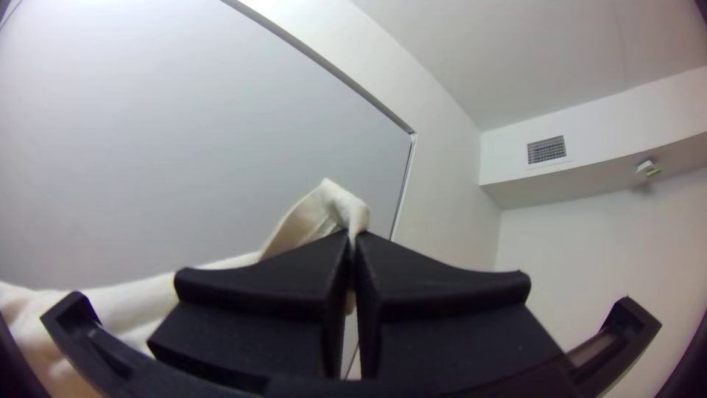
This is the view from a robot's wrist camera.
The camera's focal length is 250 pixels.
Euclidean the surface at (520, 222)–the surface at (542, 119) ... 65cm
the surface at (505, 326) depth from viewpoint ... 3cm
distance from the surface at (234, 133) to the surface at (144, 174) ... 26cm
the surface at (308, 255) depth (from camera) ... 7cm
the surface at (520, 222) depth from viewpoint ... 133cm
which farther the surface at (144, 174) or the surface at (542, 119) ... The surface at (542, 119)
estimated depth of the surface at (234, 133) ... 59cm
